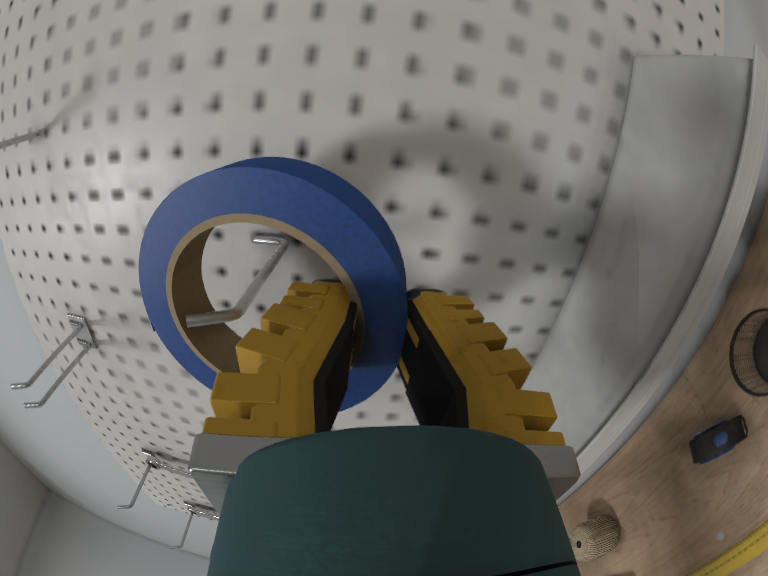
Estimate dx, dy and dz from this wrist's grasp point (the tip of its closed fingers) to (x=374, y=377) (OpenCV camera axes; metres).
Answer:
(-0.002, 0.018, 0.008)

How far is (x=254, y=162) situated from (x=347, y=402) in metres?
0.102

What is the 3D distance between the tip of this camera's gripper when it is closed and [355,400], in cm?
3.5

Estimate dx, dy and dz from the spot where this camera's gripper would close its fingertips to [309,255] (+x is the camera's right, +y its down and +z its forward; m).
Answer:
(-0.041, -0.036, 0.068)

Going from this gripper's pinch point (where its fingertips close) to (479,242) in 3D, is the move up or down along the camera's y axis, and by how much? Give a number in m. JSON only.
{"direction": "up", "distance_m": 0.044}

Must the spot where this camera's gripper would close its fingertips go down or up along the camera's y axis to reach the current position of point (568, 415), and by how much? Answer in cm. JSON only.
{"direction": "down", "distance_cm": 6.9}

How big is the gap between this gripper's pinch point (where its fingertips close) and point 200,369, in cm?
8.6

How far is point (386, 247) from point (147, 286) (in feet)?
0.325

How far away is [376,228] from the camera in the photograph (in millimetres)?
102

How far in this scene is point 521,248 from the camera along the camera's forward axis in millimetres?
188

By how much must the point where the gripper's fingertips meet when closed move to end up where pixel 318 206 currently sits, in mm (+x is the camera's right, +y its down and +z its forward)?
(-17, -42, -24)

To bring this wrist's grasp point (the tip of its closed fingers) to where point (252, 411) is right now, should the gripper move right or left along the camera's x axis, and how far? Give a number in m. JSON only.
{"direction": "left", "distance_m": 0.026}

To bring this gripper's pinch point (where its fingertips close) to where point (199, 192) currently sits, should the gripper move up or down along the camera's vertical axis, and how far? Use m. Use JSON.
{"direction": "up", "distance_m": 0.048}

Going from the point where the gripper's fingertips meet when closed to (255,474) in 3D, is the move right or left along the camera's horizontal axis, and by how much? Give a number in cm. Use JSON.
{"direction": "left", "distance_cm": 1.8}

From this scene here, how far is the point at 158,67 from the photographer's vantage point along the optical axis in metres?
0.120

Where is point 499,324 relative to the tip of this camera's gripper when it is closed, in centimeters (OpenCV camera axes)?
(8.3, 0.8, 10.0)

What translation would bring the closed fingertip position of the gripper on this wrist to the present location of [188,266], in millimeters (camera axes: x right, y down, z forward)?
(-79, -27, 1)

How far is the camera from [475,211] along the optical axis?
0.175 metres

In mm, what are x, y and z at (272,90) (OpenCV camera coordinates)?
(-56, -100, 136)
